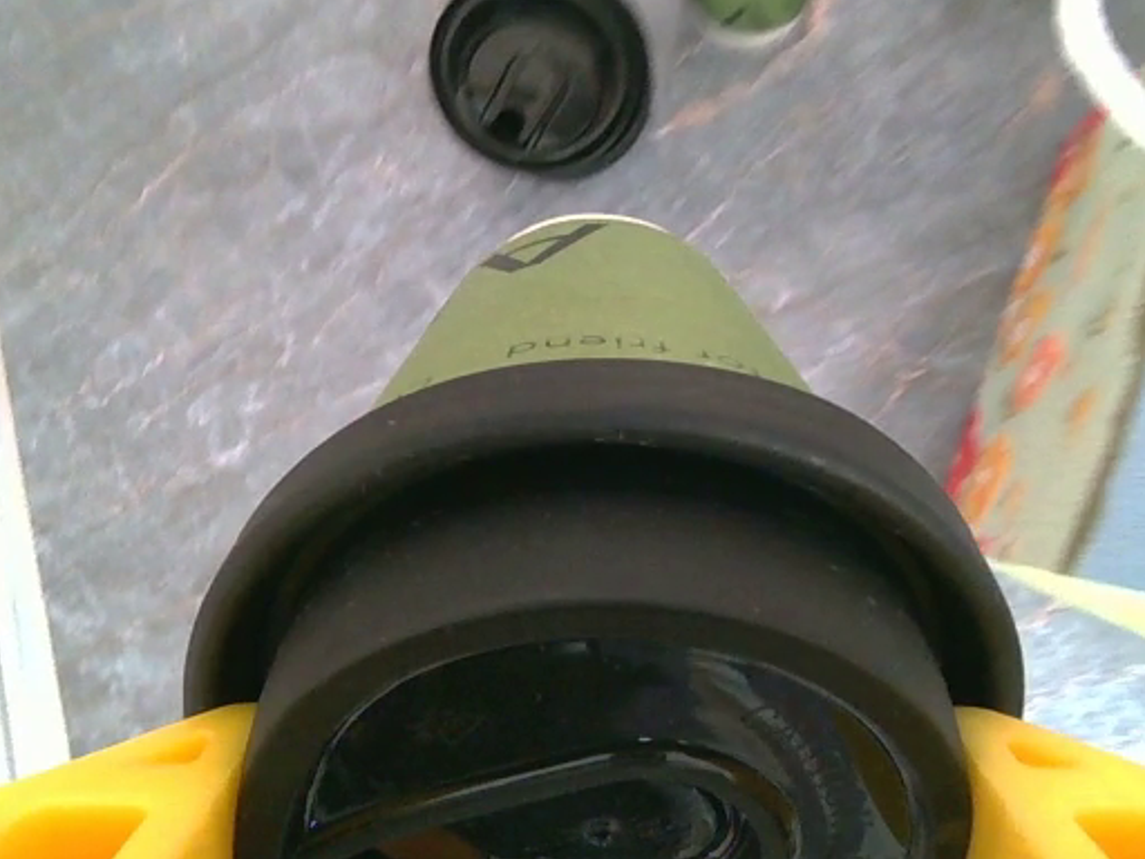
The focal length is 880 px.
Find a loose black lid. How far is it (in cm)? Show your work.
Pixel: (540, 70)
Endpoints: (430, 72), (649, 72)
Size in the image = 649 - 430 = 219 px
Physical size: about 9.5 cm
Distance = focal length * physical size / size in the image = 880 * 9.5 / 219 = 38.2 cm
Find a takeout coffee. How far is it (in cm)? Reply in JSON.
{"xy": [600, 452], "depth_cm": 7.7}
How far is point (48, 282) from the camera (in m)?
0.458
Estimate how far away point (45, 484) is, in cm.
45.1
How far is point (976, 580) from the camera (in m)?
0.082
